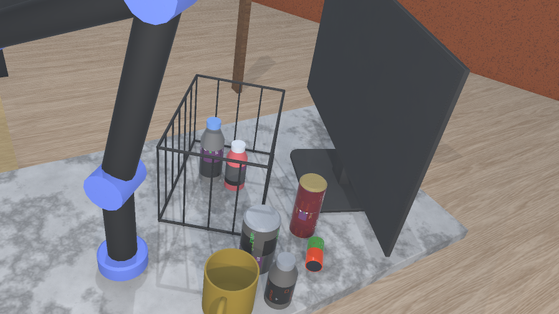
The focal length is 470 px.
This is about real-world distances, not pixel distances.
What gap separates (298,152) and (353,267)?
1.158 ft

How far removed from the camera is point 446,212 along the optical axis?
1.068 m

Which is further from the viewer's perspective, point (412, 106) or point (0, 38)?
point (412, 106)

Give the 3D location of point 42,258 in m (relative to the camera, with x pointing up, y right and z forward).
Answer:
(-0.177, -0.414, 0.814)

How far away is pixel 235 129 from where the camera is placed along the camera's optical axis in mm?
1107

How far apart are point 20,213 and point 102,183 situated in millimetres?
326

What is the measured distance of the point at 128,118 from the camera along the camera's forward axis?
1.977 ft

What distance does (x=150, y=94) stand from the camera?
1.917 feet

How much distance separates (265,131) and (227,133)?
0.102 metres

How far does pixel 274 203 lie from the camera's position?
3.311 ft

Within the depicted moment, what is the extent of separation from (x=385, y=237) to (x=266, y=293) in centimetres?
23.0

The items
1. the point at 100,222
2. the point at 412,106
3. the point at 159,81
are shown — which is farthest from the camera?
the point at 100,222

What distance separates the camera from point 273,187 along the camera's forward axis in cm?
105.1

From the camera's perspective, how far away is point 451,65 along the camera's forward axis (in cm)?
63.2

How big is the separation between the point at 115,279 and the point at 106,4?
0.472m

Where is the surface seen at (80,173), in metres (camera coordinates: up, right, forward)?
(-0.035, -0.425, 0.996)

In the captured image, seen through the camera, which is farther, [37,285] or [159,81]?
[37,285]

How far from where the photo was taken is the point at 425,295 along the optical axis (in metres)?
1.999

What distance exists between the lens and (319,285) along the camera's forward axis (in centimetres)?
85.4

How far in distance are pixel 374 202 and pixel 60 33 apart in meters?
0.585

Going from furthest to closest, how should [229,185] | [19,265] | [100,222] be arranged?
1. [229,185]
2. [100,222]
3. [19,265]

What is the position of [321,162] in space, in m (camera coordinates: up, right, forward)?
(-0.014, 0.102, 1.132)

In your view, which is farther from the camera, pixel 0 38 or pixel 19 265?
pixel 19 265
